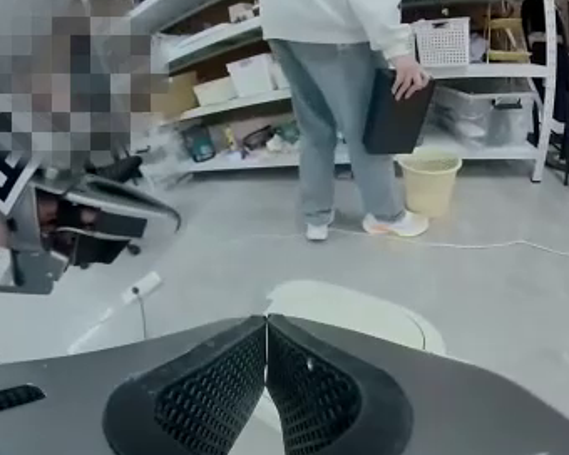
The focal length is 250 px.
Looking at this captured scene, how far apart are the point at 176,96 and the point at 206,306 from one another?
4.719 ft

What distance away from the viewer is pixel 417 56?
99.7 cm

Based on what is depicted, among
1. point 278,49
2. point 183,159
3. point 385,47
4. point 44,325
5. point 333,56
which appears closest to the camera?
point 385,47

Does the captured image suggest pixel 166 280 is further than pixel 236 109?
No

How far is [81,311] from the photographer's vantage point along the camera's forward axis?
3.291ft

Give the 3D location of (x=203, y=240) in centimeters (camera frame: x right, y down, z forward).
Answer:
(-45.0, 7.5, 135.4)

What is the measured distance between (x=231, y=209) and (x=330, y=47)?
1.139 m

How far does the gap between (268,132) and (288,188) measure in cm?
68.5

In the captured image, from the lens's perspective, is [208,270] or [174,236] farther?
[174,236]

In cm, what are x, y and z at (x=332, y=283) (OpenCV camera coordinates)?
(18.2, 21.5, 95.4)

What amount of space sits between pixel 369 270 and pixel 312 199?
14.79 inches

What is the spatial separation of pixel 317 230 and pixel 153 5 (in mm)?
1842

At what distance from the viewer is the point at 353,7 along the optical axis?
48.3 cm

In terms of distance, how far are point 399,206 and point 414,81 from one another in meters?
0.568

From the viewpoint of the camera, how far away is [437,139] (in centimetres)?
133.1

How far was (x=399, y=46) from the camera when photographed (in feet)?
1.662

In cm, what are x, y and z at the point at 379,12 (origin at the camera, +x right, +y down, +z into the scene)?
(24.0, -50.7, 46.3)

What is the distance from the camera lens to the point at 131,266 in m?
1.259

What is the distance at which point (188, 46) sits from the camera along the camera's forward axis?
1.289 meters

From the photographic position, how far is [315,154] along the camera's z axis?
0.985 meters

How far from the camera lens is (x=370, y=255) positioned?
3.353ft

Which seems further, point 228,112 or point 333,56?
point 228,112

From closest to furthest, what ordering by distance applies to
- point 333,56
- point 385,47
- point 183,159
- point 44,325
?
point 385,47
point 333,56
point 44,325
point 183,159
